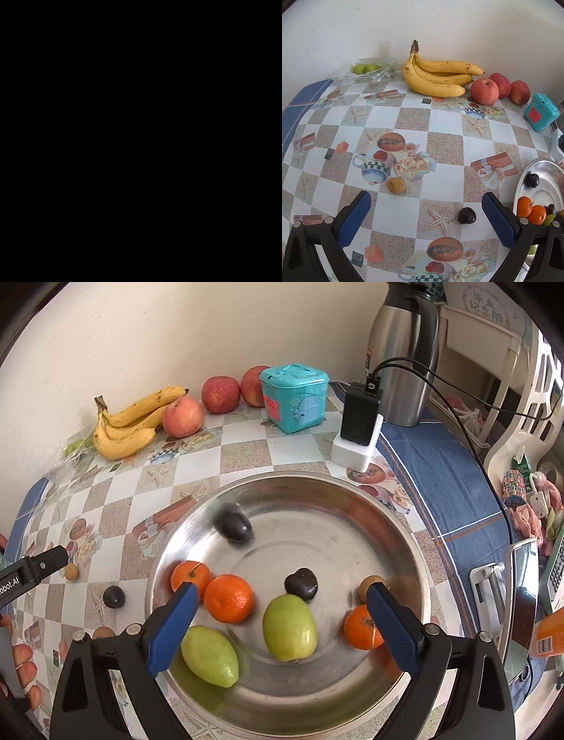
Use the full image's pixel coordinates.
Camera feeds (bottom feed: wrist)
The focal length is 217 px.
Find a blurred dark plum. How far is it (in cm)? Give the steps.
Location: (234, 525)
Endpoints: (223, 514), (248, 539)
Apparent size = √((248 - 223)² + (539 - 514)²) = 35 px
Actual size ≈ 3.4 cm
Depth = focal length × actual size / apparent size = 217 × 3.4 / 35 = 21.1 cm
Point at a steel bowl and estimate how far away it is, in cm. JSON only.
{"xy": [353, 493], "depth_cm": 19.3}
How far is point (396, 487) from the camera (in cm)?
23.4
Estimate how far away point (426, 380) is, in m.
0.13
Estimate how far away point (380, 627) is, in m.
0.09
